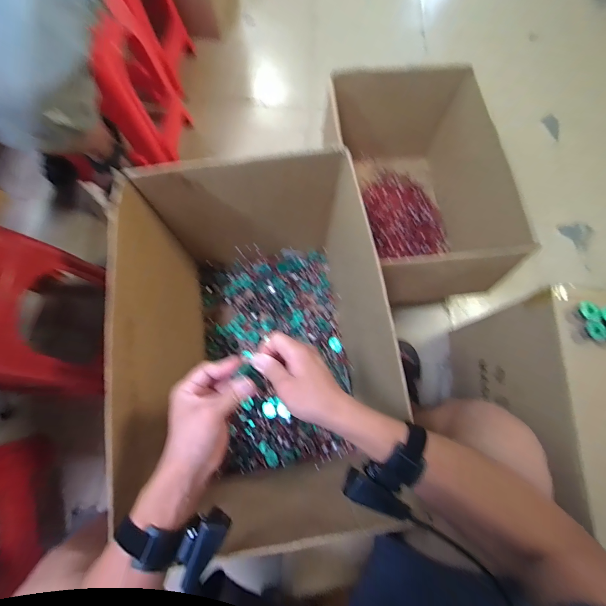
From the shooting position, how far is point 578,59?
1.334 meters

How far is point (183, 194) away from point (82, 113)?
0.225 metres

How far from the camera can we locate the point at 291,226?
828 mm

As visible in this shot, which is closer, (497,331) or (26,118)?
(26,118)

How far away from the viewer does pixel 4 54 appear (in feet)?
1.546

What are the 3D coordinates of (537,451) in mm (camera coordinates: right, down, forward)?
(278, 176, 345)

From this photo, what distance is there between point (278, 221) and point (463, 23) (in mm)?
1787

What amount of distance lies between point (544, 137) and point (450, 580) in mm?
1761

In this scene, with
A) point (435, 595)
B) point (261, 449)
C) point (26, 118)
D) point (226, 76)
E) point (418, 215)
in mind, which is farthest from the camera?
point (226, 76)

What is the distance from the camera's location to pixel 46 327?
3.047 ft

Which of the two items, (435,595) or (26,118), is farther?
(26,118)

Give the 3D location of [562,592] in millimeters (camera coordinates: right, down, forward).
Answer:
(218, 244, 245)

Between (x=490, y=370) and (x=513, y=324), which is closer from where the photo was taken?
(x=513, y=324)

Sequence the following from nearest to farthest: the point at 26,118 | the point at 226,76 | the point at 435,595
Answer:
the point at 435,595, the point at 26,118, the point at 226,76

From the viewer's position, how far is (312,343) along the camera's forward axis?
0.890 meters

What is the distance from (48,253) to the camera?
2.029ft

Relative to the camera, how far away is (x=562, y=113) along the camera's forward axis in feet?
4.262

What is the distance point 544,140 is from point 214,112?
64.46 inches

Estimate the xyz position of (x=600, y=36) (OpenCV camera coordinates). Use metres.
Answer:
(1.377, -1.233, 1.347)

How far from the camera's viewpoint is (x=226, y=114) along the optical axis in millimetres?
1598

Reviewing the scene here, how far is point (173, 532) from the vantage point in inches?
11.94

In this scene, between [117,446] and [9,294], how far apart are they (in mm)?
362

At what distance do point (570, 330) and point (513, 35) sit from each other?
70.36 inches
